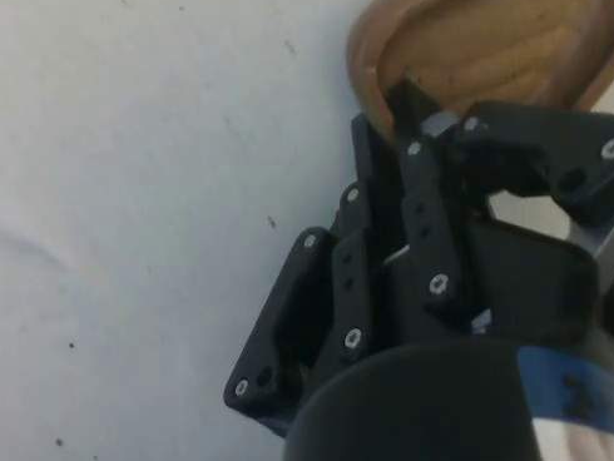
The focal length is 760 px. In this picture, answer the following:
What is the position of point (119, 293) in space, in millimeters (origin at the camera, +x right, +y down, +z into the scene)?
(-80, 27, 325)

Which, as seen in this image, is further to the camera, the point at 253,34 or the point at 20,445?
the point at 20,445

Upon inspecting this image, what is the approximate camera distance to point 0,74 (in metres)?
0.283

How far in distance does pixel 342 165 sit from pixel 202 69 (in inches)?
2.43

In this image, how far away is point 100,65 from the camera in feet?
0.907

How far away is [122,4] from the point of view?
0.265 m

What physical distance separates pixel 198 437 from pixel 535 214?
0.614ft

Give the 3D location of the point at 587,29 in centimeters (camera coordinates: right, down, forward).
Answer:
(8.5, -6.1, 23.5)

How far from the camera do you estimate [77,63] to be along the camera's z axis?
277 mm

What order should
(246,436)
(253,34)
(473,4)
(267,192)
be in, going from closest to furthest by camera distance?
(473,4) → (253,34) → (267,192) → (246,436)

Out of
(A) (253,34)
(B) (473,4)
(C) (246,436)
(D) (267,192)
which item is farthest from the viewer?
(C) (246,436)

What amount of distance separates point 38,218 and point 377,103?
154mm

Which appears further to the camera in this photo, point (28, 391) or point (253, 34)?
point (28, 391)

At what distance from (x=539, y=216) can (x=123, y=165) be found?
6.27 inches

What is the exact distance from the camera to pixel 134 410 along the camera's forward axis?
1.168ft

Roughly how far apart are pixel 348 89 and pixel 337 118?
0.012 meters

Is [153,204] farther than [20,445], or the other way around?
[20,445]

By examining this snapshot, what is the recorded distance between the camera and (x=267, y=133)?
0.282m

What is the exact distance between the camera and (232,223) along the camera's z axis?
302 mm

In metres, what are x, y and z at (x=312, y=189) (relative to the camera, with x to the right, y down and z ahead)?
(0.002, -0.016, 0.291)

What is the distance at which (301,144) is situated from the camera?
0.282 meters

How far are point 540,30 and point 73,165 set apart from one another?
177 mm

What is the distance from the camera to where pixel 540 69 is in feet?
0.802
